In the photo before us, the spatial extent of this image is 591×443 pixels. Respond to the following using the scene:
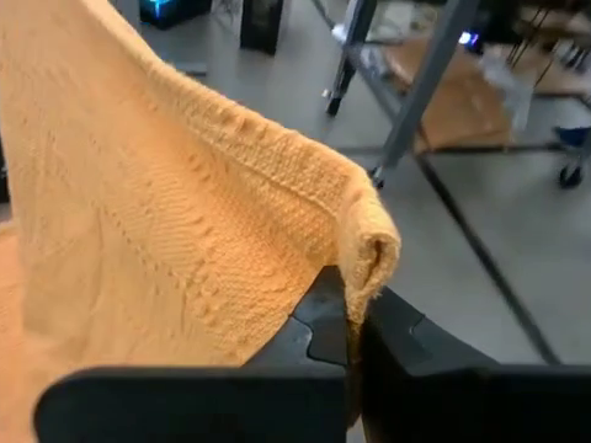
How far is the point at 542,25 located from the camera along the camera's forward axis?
211.9 centimetres

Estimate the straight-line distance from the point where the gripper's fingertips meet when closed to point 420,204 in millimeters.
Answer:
1863

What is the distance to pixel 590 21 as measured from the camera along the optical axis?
2284 millimetres

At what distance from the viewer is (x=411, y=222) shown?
1.79m

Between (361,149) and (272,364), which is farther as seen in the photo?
(361,149)

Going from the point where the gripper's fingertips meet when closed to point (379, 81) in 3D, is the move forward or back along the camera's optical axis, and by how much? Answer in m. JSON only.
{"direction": "forward", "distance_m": 1.545}

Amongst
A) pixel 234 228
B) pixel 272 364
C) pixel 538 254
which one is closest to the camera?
pixel 272 364

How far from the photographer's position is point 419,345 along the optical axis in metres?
0.06

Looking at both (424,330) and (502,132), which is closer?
(424,330)

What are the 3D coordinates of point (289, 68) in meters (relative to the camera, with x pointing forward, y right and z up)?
(2.440, -0.033, 0.945)

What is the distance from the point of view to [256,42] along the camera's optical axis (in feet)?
8.29

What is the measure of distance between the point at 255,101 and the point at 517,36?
1415 millimetres

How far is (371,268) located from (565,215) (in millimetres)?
2400

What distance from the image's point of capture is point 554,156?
7.861 feet

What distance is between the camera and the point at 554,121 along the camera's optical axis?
8.455 feet

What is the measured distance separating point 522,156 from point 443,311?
1.38 m

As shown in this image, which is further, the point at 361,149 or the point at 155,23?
the point at 155,23

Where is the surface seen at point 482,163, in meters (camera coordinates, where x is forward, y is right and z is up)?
(2.215, 1.060, 0.332)

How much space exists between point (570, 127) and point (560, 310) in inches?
60.90

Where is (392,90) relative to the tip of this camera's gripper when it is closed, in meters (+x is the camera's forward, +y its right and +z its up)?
(1.552, 0.396, 0.572)

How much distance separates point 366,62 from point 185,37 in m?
1.34

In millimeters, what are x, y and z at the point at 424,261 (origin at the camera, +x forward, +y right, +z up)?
(1642, 539, -168)

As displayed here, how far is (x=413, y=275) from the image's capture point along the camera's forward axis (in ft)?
5.18

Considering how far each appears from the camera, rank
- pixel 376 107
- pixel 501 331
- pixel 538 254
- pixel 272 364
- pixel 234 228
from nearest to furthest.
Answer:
pixel 272 364
pixel 234 228
pixel 501 331
pixel 538 254
pixel 376 107

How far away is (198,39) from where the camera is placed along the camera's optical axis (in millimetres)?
2482

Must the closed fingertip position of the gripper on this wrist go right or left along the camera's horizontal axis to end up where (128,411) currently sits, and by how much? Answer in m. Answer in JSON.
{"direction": "left", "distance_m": 0.027}

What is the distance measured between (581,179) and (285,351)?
9.201 ft
